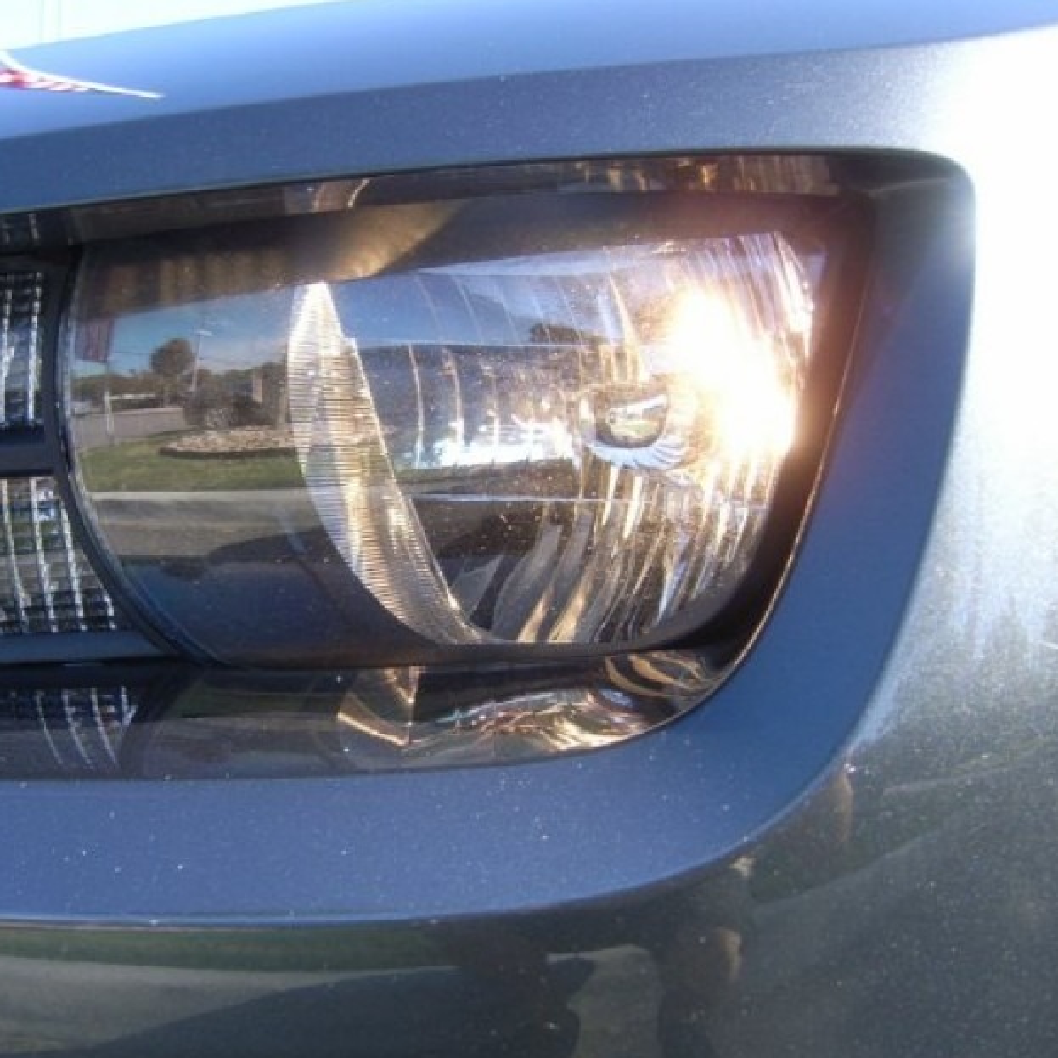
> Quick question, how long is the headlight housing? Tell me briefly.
That's around 10.6 inches.
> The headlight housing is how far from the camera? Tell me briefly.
Maybe 30.0 inches.
